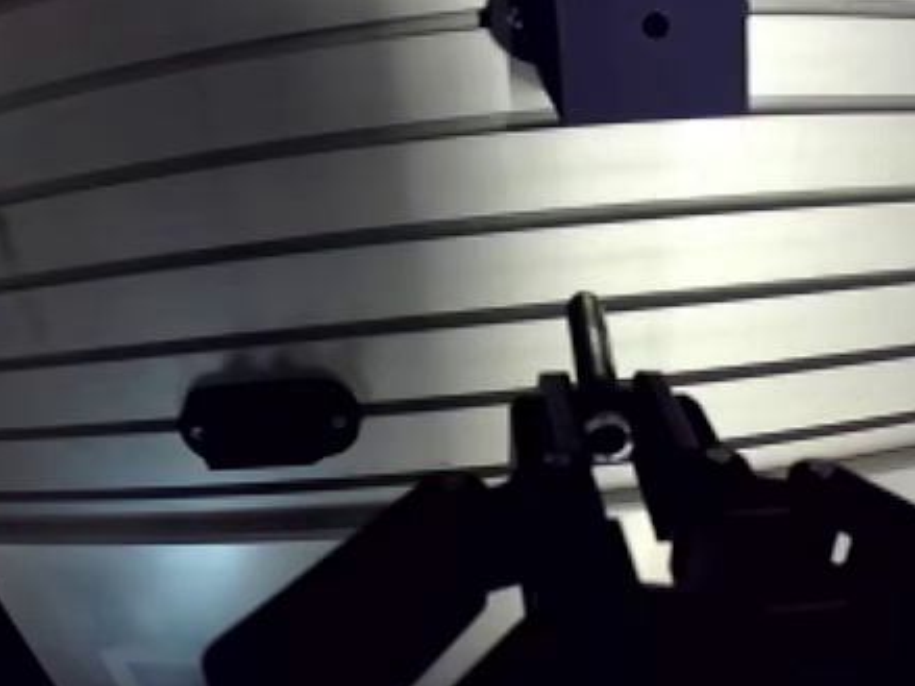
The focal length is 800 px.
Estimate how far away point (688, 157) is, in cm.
37.1
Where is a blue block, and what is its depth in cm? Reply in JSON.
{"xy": [592, 53], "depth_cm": 28.2}
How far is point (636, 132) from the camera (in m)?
0.366
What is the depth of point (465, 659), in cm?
52.6
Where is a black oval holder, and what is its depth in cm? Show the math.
Location: (271, 420)
Edge pixels: (268, 381), (274, 466)
Span in the image = √((274 - 268)² + (466 - 381)²) = 85 px
Real span ≈ 4.7 cm
Depth = focal length · real span / span in the image = 800 · 4.7 / 85 = 44.2 cm
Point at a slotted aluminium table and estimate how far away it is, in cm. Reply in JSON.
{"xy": [872, 197], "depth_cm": 38.4}
